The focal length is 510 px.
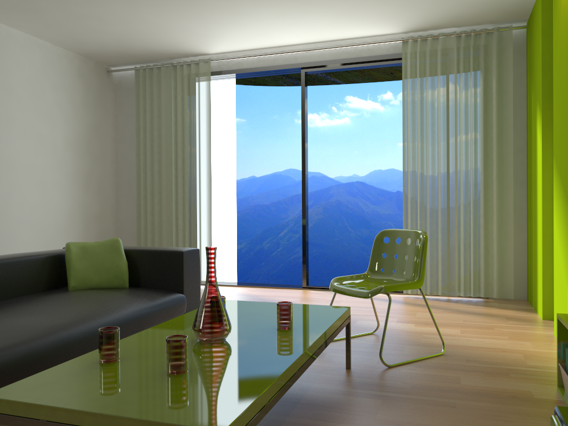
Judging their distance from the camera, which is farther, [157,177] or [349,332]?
[157,177]

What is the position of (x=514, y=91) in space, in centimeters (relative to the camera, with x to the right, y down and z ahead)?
(222, -117, 495)

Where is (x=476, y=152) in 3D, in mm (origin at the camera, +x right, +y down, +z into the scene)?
(1850, -586, 4953)

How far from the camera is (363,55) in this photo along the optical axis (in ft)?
17.7

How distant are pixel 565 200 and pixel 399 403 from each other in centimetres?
176

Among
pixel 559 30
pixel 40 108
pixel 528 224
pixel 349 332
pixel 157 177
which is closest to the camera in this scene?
pixel 349 332

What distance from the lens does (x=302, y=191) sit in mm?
5663

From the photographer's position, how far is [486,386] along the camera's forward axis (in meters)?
2.60

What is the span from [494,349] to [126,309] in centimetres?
226

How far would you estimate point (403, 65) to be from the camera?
5161 millimetres

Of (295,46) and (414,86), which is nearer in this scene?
(414,86)

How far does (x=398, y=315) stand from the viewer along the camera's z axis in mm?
4305

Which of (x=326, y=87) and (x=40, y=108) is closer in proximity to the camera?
(x=40, y=108)

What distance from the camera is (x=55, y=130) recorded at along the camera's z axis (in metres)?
5.41

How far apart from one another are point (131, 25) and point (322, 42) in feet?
6.30

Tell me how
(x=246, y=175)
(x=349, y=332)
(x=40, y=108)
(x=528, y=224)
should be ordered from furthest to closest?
(x=246, y=175), (x=40, y=108), (x=528, y=224), (x=349, y=332)

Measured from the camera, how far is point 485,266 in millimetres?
4922

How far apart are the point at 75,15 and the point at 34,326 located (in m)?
3.25

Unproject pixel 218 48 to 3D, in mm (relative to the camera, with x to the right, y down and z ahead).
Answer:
(-714, -1788, 5568)

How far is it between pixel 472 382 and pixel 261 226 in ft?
30.5

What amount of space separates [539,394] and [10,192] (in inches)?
182

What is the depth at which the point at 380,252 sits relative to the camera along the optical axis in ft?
11.5

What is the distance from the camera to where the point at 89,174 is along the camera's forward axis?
5925 millimetres
